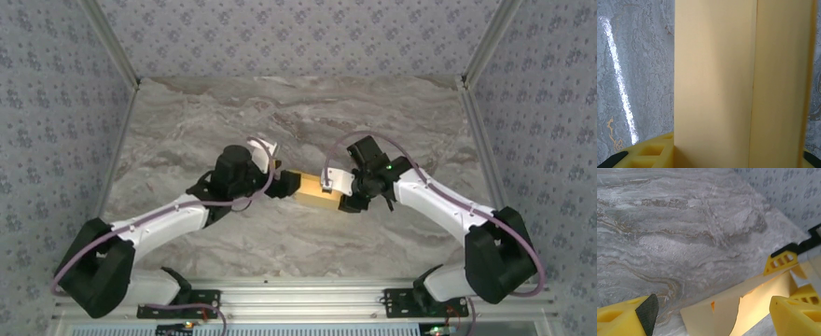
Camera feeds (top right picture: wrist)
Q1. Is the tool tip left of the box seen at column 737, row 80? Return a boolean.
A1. true

